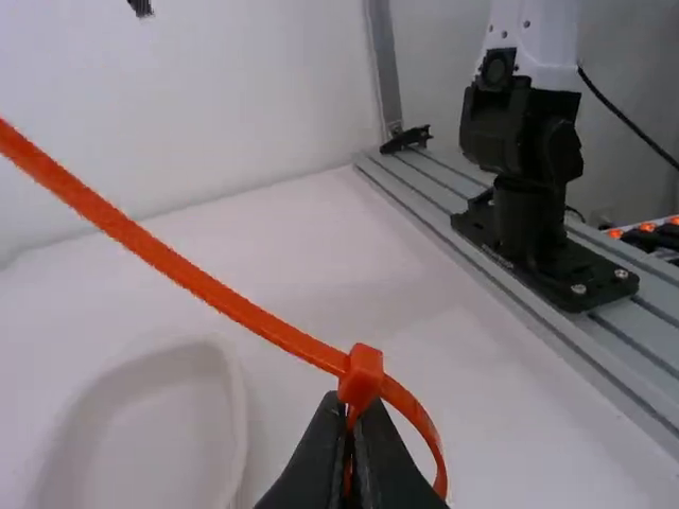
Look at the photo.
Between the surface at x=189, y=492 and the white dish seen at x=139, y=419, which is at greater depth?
the white dish seen at x=139, y=419
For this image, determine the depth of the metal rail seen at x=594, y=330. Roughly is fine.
31 centimetres
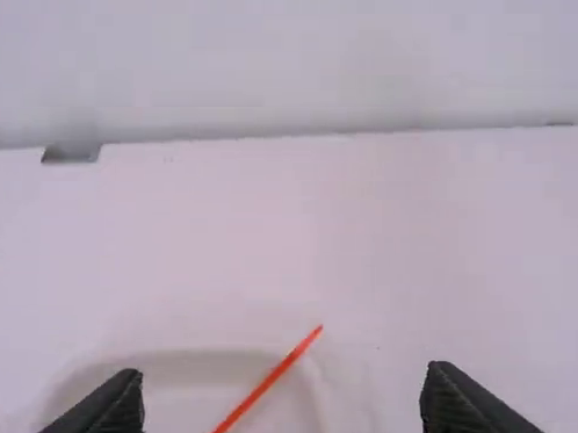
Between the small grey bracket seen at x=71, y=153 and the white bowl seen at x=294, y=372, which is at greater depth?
the small grey bracket
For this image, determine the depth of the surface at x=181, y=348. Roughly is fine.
32 centimetres
